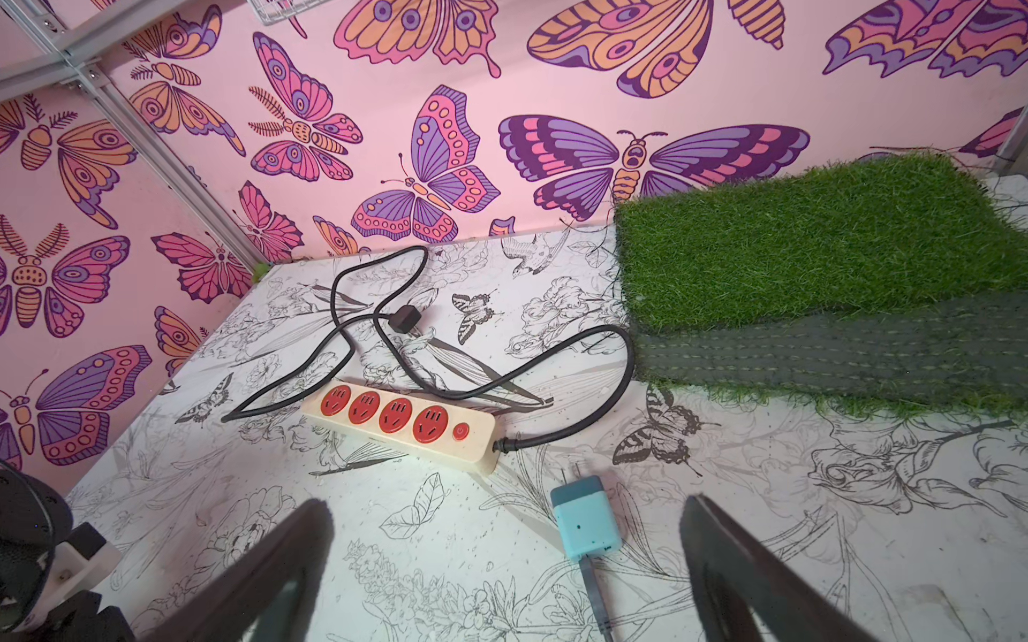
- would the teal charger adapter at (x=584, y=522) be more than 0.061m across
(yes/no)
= No.
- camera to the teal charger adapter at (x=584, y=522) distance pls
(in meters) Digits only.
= 0.263
